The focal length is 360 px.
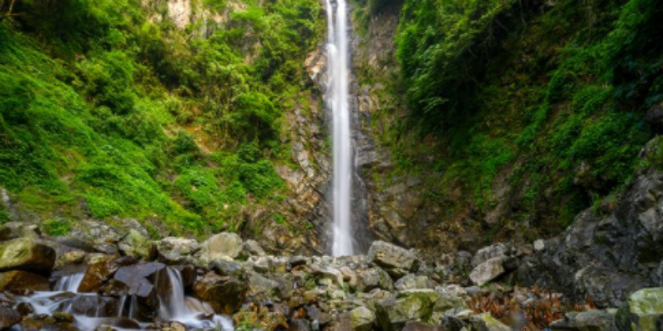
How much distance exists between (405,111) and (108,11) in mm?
17049

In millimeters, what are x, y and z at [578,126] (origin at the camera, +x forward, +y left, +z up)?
(9901, -7066, 1106)

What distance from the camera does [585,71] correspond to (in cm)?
1112

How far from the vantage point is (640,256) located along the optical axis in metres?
6.10

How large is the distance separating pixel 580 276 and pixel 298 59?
24.7 meters

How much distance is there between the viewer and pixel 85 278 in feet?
20.9

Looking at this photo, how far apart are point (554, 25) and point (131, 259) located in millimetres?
15716

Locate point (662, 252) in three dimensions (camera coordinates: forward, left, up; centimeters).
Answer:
(569, -556, -146)

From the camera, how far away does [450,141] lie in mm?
16875

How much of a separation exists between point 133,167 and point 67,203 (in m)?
3.97

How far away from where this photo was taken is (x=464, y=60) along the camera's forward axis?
15428mm

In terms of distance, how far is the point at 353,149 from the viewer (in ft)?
75.2

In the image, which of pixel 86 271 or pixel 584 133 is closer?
pixel 86 271

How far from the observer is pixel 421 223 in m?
16.2

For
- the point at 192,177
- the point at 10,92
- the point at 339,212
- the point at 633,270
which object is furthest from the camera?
the point at 339,212

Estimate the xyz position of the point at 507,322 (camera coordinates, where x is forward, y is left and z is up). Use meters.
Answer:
(7.06, -3.63, -3.22)

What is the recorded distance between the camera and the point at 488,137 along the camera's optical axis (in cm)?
1445

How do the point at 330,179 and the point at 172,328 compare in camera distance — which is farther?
the point at 330,179

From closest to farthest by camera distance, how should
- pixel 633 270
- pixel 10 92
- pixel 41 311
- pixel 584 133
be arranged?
pixel 41 311, pixel 633 270, pixel 584 133, pixel 10 92

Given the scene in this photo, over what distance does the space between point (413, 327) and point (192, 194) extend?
1316 centimetres

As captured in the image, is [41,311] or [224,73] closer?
[41,311]

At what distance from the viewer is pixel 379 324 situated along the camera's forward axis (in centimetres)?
665

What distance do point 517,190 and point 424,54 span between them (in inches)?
315
